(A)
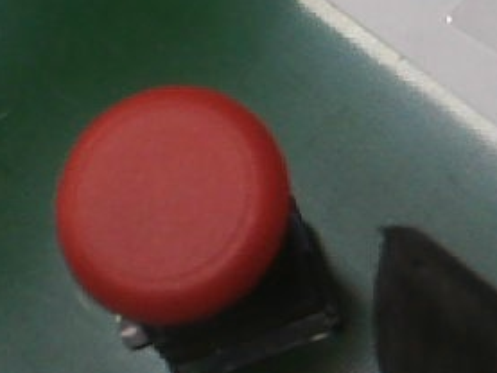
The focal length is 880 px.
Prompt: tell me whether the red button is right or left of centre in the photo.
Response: left

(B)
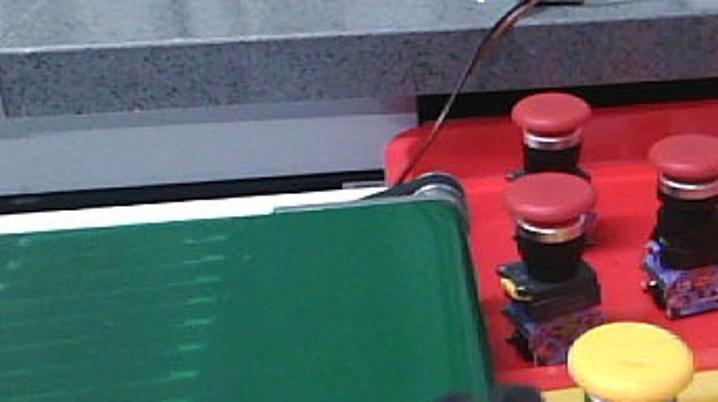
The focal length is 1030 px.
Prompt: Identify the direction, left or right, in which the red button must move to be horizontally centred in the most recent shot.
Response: left

